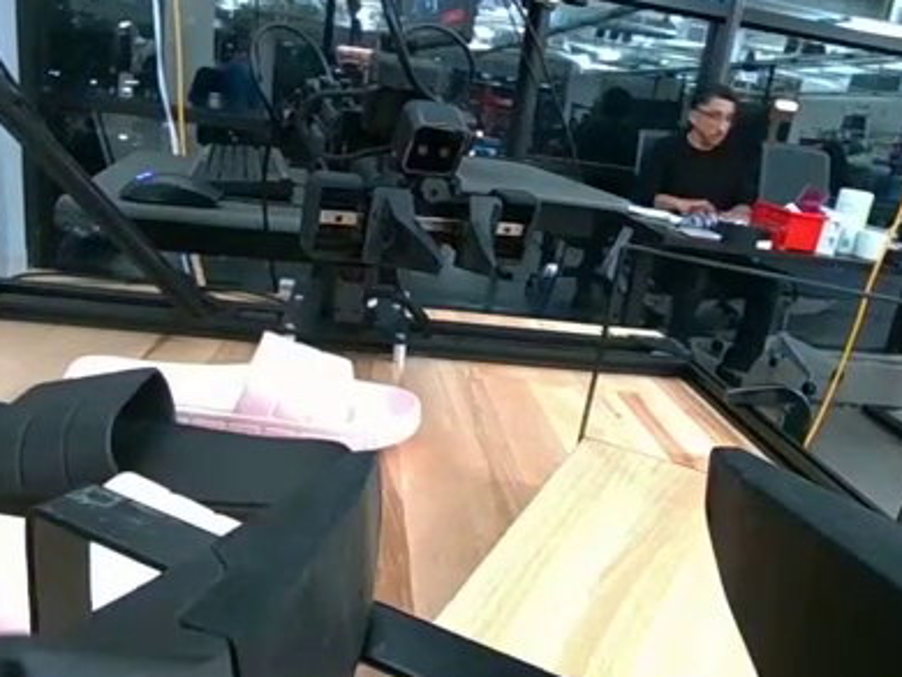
If a text caption were centered exactly between the pink slide located at 292,396 and the black slide located at 3,456, on which side of the caption would the black slide located at 3,456 be: left or right?
=> Left.
If you read the photo like a line of English text, does the pink slide located at 292,396 come after or before the middle?
=> Before.
If you covered the half of the photo that does show the black slide located at 3,456, which half would stay visible, right or left?
=> Right.
